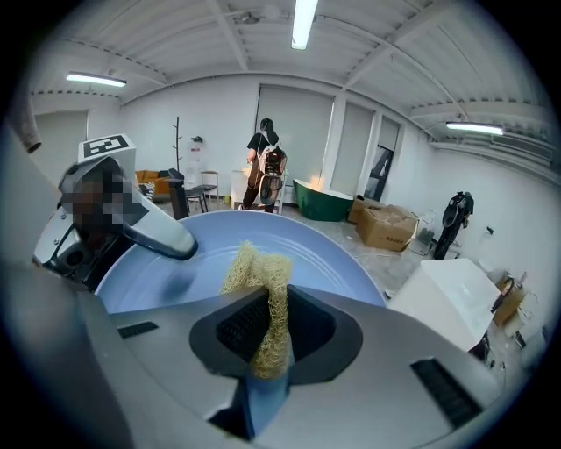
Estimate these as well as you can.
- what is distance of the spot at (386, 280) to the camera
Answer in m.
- 1.22 m
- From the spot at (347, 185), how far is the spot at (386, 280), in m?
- 2.22 m
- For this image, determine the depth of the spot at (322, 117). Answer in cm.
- 224 cm
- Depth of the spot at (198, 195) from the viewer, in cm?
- 179 cm
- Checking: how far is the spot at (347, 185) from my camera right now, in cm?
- 282 cm
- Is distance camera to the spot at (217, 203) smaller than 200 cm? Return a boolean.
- false
